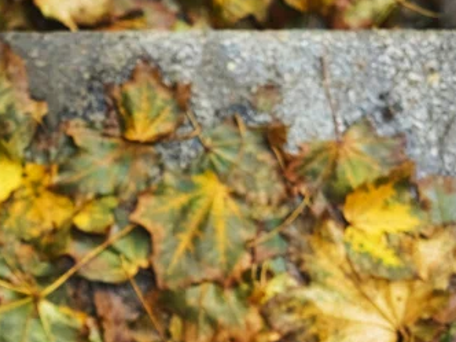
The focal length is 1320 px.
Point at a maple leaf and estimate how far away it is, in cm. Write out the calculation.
Position in the image: (359, 308)
Opposite edges: (304, 264), (399, 339)
Apparent size = √((399 - 304)² + (339 - 264)²) = 121 px
Physical size ≈ 8.4 cm
Depth = focal length · physical size / apparent size = 1320 · 8.4 / 121 = 91.6 cm
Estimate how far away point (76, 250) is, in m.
0.913
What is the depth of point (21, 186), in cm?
91.0
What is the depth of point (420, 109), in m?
0.939
